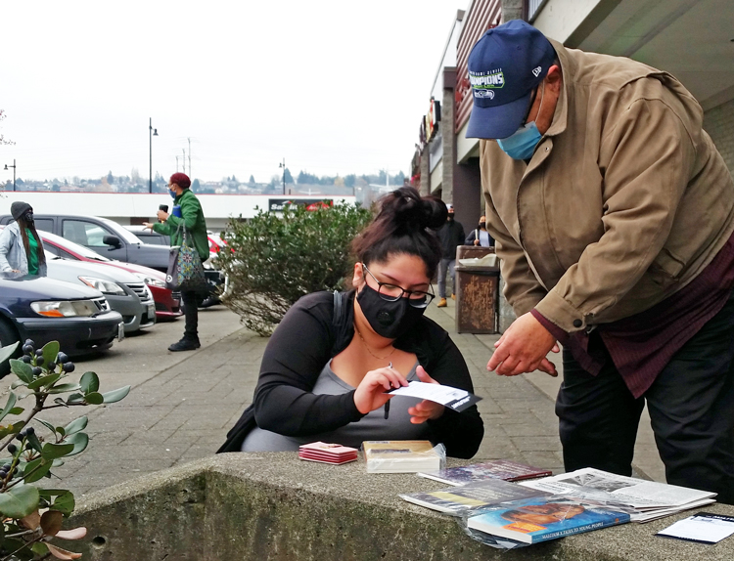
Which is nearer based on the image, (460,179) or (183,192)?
(183,192)

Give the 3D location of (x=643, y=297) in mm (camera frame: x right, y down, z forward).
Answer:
(828, 51, 2471)

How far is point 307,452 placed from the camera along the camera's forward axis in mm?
2520

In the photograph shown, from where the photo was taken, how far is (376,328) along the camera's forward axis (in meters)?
3.01

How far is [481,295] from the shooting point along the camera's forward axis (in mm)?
10398

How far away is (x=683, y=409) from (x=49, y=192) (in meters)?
57.4

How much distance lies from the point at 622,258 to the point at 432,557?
3.15 ft

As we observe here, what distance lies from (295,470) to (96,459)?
2.77m

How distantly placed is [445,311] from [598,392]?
38.0 ft

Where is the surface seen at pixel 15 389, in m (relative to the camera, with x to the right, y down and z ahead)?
(-0.73, 0.23, 1.72)

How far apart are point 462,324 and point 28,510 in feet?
30.7

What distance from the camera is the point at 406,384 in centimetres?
259

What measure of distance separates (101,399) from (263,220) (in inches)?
339

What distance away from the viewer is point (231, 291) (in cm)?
1004

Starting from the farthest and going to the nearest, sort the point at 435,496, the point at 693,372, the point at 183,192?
the point at 183,192
the point at 693,372
the point at 435,496

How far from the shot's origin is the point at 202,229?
9414mm

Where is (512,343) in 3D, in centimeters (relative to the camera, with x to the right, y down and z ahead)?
(42, 18, 238)

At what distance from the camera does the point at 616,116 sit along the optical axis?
94.3 inches

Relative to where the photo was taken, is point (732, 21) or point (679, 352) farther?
point (732, 21)

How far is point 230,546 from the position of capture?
2.31 metres

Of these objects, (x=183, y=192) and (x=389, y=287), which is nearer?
(x=389, y=287)

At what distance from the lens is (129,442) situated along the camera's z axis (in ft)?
16.9

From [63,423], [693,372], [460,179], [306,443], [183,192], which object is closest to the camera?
[693,372]
